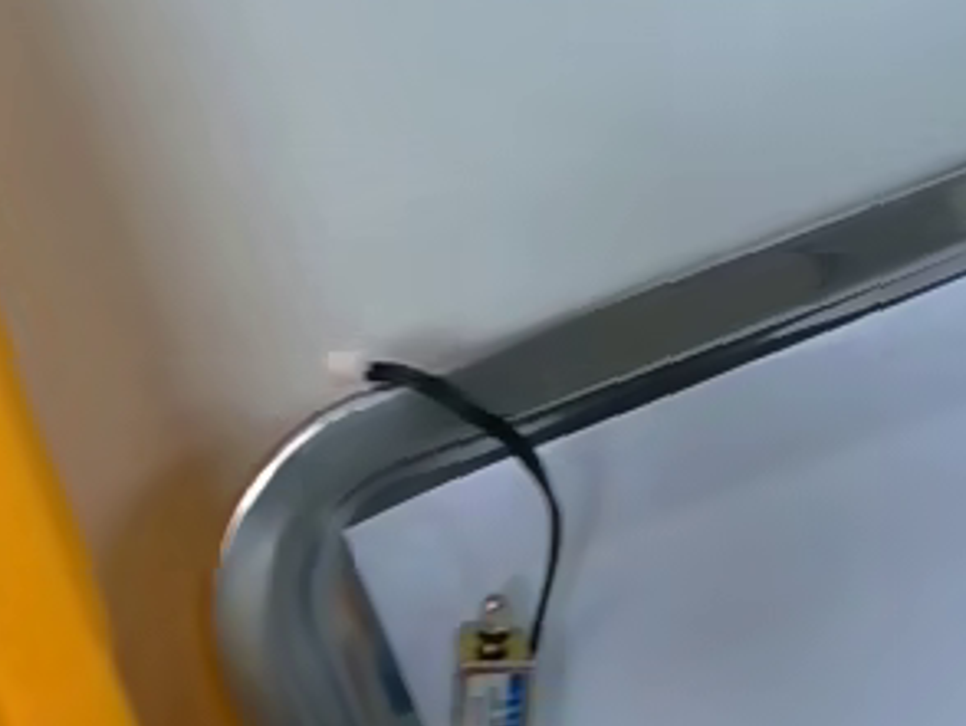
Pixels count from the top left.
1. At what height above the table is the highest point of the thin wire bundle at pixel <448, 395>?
about 0.034 m
